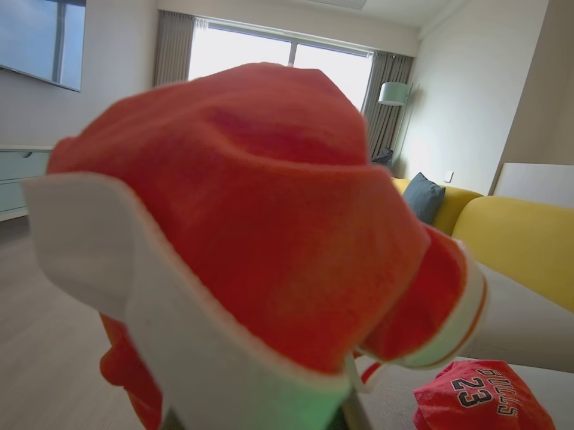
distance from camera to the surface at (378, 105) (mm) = 3528
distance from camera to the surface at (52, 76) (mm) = 1742
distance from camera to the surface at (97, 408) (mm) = 677
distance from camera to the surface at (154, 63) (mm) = 3186
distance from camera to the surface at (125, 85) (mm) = 2694
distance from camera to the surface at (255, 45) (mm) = 3560
